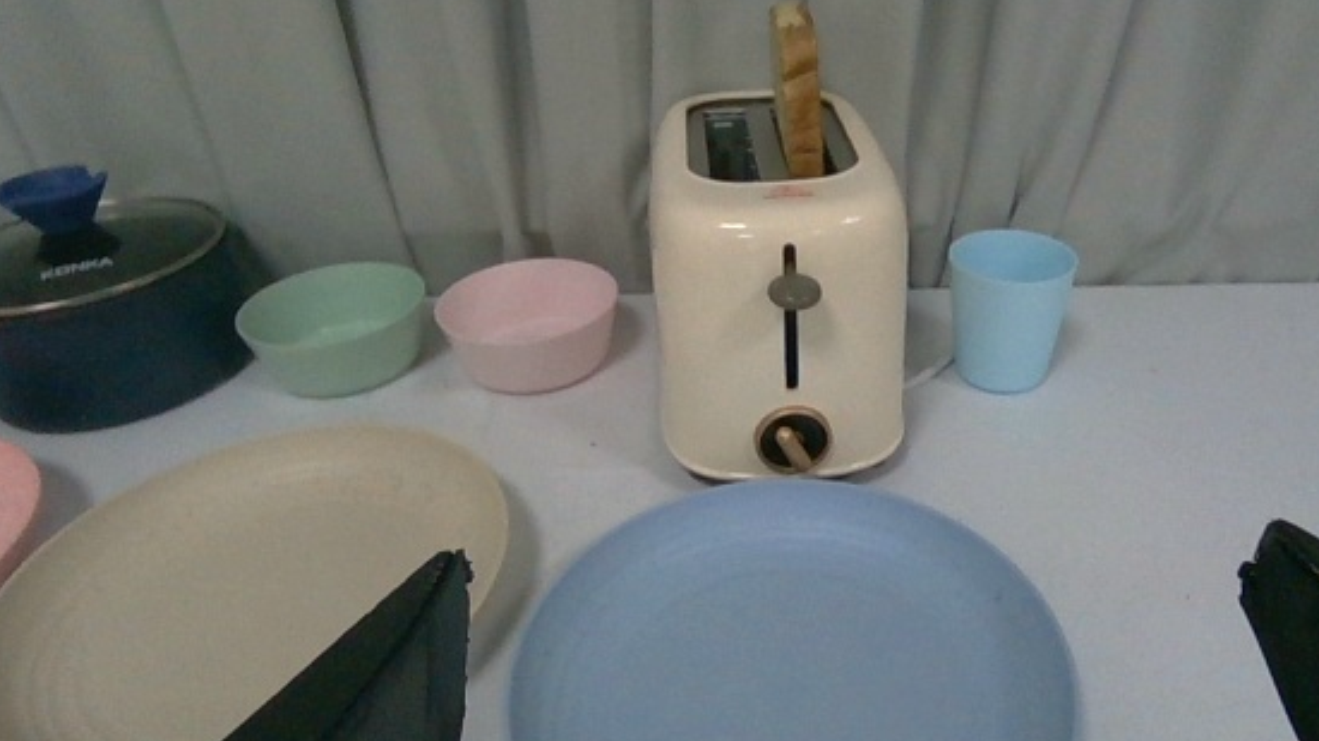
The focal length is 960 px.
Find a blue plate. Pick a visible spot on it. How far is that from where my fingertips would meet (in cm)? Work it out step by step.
Where the fingertips would meet: at (817, 557), depth ≈ 10.0 cm
Blue plate: at (794, 694), depth ≈ 39.8 cm
Forward = object depth - fingertip depth = 39.8 - 10.0 = 29.8 cm
Right of the fingertips ≈ 1.4 cm
Down from the fingertips ≈ 12.4 cm
Distance = sqrt(forward^2 + right^2 + down^2) = sqrt(29.8^2 + 1.4^2 + 12.4^2) = 32.3 cm
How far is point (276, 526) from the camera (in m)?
0.50
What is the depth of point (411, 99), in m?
0.63
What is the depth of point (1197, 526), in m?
0.49
